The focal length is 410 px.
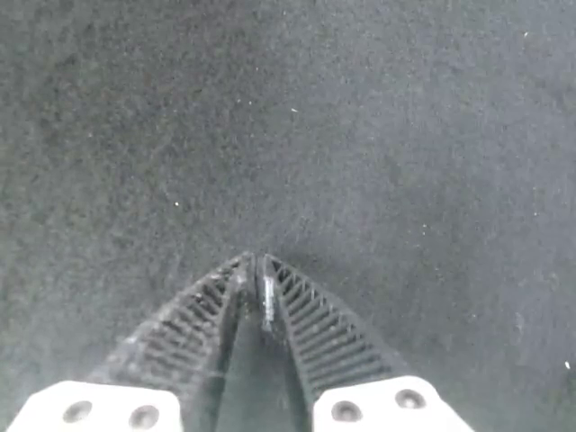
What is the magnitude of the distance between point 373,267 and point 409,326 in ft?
0.09

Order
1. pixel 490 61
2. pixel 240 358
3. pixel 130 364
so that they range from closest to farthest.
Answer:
pixel 130 364, pixel 240 358, pixel 490 61

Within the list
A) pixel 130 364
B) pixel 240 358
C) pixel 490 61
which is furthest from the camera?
pixel 490 61

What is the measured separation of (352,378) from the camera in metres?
0.09

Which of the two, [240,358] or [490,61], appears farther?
[490,61]

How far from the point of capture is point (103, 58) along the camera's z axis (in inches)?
5.47

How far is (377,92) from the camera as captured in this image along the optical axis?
15.9 cm

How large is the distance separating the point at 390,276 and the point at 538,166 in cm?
8.1

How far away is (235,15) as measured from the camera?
0.15 metres

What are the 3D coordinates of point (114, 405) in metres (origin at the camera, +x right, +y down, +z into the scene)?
(-0.030, 0.035, 0.074)

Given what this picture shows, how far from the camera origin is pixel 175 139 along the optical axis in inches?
5.55

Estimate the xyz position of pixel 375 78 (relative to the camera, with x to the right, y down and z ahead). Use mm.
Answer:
(36, -51, 160)

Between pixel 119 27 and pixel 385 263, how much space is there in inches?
4.97

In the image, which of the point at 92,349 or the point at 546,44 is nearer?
the point at 92,349

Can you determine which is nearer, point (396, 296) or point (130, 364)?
point (130, 364)

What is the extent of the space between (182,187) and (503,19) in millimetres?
153

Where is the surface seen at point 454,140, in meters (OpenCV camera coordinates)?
(0.068, -0.028, 0.164)

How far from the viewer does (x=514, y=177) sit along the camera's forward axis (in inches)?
6.60

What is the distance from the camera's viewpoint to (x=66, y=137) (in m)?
0.13

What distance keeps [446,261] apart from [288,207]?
0.07m

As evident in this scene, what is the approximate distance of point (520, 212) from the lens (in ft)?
0.55

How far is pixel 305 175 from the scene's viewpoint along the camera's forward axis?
15.0 centimetres

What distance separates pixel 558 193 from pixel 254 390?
14.6cm
